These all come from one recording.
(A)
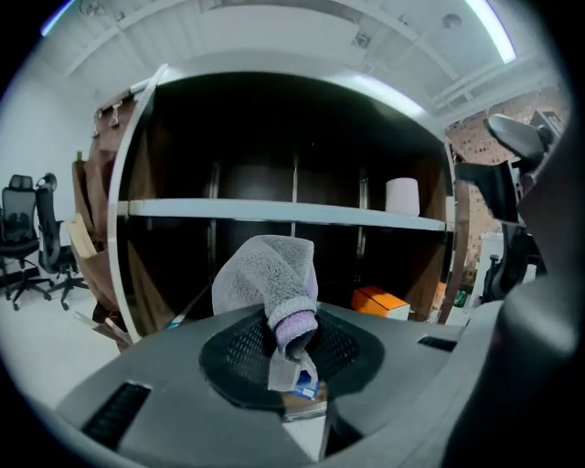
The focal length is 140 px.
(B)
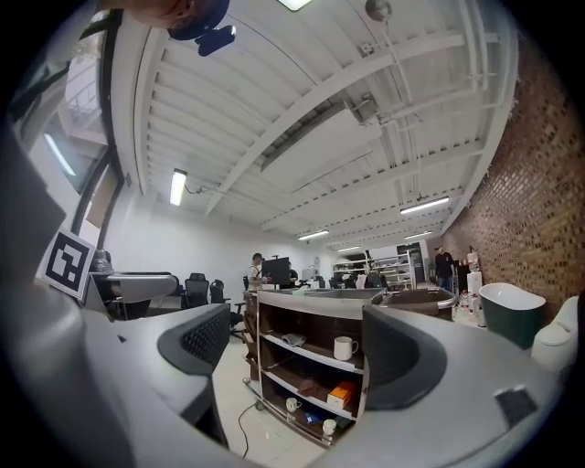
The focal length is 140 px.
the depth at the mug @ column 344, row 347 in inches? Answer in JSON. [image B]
{"estimate_in": 19.7}
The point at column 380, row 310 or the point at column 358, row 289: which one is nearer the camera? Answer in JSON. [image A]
{"estimate": "point at column 380, row 310"}
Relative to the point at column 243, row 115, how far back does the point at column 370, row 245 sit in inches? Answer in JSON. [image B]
{"estimate_in": 141.6}
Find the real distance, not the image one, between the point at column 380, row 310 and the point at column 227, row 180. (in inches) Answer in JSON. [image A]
{"estimate_in": 28.7}
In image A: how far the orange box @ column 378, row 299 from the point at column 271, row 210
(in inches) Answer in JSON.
{"estimate_in": 14.9}
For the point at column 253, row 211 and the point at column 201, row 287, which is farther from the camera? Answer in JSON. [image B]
{"estimate": "point at column 253, row 211"}
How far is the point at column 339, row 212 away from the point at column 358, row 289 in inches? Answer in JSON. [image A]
{"estimate_in": 13.0}
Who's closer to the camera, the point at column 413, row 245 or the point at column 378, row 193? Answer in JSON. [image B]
{"estimate": "point at column 378, row 193"}
